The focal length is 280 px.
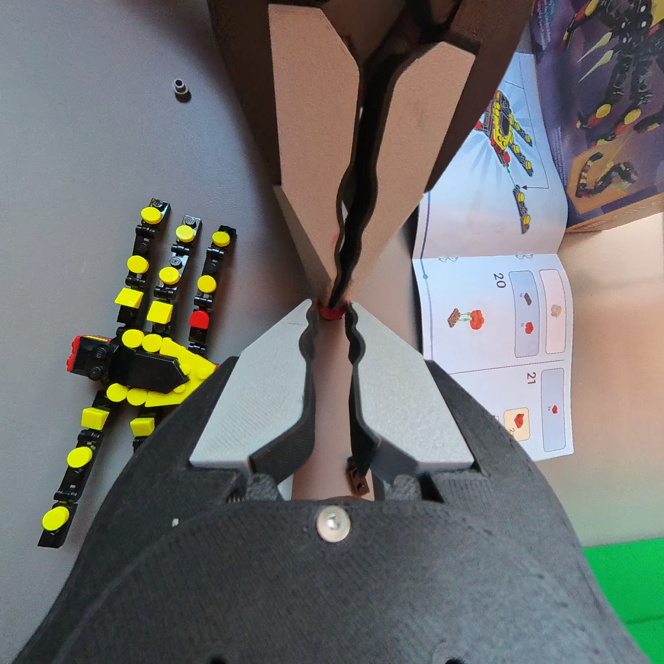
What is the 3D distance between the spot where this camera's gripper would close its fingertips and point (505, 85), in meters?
0.176

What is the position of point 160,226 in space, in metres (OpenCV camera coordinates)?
(-0.084, -0.052, 0.137)

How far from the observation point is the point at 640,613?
13.4cm

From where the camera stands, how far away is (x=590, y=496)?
0.188 m

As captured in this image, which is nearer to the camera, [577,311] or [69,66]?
[69,66]

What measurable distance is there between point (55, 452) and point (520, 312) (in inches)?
10.28

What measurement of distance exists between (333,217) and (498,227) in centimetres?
12.0

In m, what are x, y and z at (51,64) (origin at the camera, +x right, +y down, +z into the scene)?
(-0.134, -0.128, 0.133)

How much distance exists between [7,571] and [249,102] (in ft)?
0.719

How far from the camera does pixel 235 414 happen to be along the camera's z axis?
2.95 inches

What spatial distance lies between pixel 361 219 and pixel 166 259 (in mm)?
101

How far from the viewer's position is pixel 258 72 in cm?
7.4

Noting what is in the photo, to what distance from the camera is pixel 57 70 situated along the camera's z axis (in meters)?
0.134

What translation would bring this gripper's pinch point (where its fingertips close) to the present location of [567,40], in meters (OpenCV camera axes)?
(0.137, -0.155, 0.009)

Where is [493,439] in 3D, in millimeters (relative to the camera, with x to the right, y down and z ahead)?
(40, 27, 69)

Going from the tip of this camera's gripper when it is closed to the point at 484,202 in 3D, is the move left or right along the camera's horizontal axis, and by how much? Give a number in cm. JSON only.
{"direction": "right", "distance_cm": 9.0}

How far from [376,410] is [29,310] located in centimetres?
16.6

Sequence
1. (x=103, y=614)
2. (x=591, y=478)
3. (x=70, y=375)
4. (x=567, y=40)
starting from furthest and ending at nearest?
(x=591, y=478)
(x=567, y=40)
(x=70, y=375)
(x=103, y=614)

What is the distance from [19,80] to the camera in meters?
0.131

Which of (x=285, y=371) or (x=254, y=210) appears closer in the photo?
(x=285, y=371)

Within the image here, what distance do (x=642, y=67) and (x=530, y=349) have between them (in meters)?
0.146

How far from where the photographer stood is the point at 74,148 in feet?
0.443

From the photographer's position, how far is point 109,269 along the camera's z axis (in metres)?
0.137

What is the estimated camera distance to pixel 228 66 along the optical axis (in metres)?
0.072

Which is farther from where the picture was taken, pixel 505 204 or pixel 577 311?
pixel 577 311

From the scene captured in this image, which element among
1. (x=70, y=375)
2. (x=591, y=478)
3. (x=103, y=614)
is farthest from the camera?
(x=591, y=478)

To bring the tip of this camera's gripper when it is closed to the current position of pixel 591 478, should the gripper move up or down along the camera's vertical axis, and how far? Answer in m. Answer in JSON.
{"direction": "down", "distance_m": 0.113}
